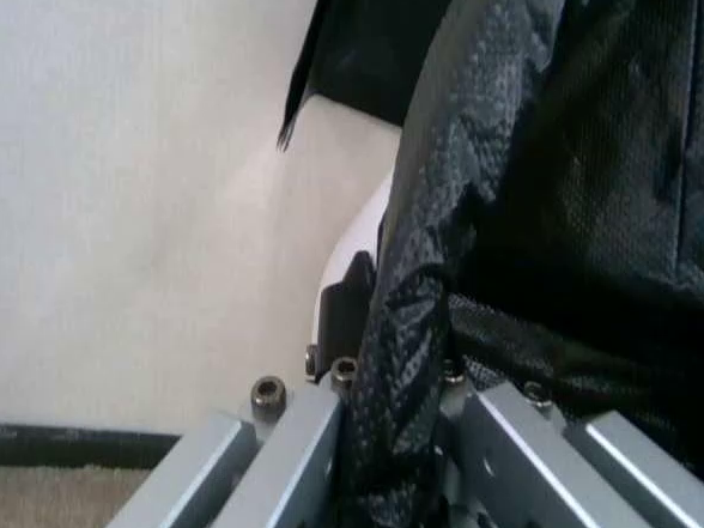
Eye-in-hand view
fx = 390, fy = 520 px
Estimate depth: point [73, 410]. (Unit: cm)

The depth is 43.2 cm.

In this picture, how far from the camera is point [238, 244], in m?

About 0.373 m from the camera.

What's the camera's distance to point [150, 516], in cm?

Roughly 6.2 cm from the viewpoint.

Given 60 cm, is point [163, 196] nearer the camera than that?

yes

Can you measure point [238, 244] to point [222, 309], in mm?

Roughly 65 mm.

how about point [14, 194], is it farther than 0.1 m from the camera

yes

